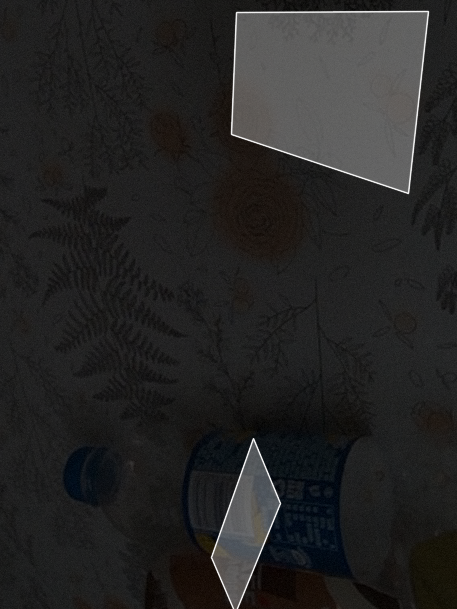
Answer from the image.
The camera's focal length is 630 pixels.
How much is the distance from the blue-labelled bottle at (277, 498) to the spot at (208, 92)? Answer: 17.4 centimeters
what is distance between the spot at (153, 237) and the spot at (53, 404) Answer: 15.5 centimeters
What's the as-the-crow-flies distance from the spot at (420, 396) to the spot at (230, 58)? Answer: 16.5 centimeters
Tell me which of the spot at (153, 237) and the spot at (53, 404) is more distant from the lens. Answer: the spot at (53, 404)
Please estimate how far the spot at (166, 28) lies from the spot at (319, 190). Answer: 9.8 centimeters
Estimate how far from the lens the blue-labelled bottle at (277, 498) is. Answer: 26.9 centimeters
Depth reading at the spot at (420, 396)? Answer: 27.9 centimeters
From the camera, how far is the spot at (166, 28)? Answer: 26.2 centimeters
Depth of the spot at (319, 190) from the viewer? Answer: 26.1 centimeters
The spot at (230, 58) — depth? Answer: 25.5 centimeters
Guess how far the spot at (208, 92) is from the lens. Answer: 26.6 centimeters
